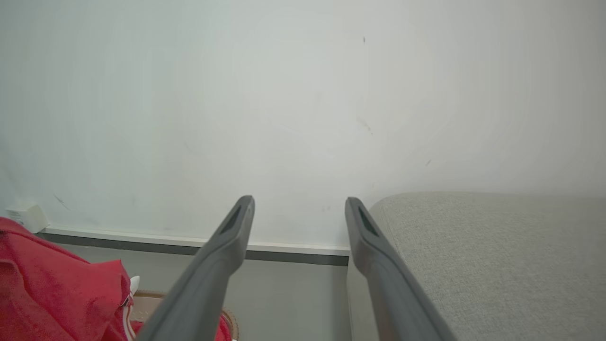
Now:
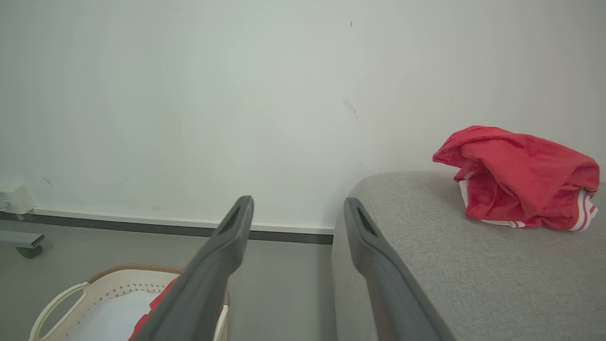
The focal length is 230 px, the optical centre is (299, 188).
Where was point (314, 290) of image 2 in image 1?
[328, 317]
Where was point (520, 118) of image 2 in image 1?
[546, 132]
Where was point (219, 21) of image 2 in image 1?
[229, 40]
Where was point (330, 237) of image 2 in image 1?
[345, 258]
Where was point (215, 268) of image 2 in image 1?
on the gripper
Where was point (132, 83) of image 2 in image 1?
[143, 104]
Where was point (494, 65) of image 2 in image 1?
[517, 77]
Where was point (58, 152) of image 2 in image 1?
[70, 172]
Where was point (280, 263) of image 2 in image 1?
[291, 286]
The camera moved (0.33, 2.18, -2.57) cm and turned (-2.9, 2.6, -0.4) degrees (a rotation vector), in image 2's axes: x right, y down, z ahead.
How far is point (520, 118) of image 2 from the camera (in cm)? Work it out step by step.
Same point in image 1: (546, 132)
Lens distortion: too large to triangulate
Depth ~ 51.7 cm
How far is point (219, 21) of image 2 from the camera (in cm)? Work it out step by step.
Same point in image 1: (229, 40)
Lens distortion: small
With the camera's turn undone = (229, 40) rotated by (2.9, -2.6, 0.4) degrees = (216, 20)
Shift in x = 216 - 219 = -3 px, too small to triangulate
Depth ~ 46.0 cm
